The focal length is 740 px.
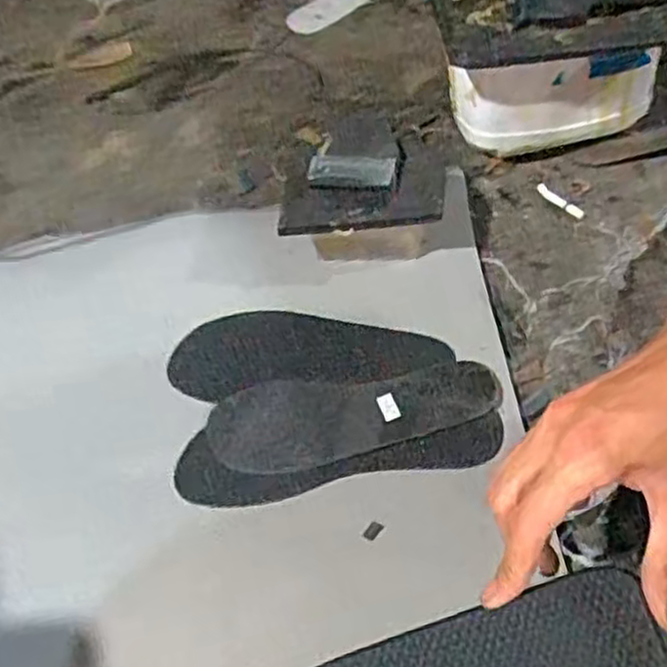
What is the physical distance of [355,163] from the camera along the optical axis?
0.641m

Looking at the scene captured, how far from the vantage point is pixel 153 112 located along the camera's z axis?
33.59 inches

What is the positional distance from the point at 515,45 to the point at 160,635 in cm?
52.2

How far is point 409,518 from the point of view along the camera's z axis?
529 mm

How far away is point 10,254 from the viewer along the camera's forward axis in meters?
0.753

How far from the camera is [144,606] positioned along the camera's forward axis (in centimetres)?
54.6

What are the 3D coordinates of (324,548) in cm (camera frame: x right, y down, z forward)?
(-0.4, 15.1, 53.3)

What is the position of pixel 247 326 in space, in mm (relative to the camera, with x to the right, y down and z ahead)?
(-71, -6, 667)

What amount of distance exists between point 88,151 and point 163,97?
0.338 feet

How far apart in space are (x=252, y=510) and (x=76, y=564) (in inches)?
5.15

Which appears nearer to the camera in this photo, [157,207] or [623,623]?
[623,623]

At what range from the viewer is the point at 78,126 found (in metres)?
0.851

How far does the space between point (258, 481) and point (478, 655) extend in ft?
0.837

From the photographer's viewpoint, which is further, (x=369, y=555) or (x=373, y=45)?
(x=373, y=45)

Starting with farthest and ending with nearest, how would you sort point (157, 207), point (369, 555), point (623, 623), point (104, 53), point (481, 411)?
point (104, 53)
point (157, 207)
point (481, 411)
point (369, 555)
point (623, 623)

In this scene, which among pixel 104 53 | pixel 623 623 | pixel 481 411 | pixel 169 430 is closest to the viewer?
pixel 623 623

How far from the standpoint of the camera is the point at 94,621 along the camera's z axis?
550 mm

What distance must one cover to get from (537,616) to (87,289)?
1.665 ft

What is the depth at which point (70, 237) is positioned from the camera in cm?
74.4

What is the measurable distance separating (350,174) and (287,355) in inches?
6.37

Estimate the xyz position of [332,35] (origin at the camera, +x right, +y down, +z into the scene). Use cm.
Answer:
(0.2, -35.2, 88.9)

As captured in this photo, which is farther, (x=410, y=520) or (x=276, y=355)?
(x=276, y=355)

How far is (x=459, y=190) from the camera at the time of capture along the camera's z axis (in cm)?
71.1
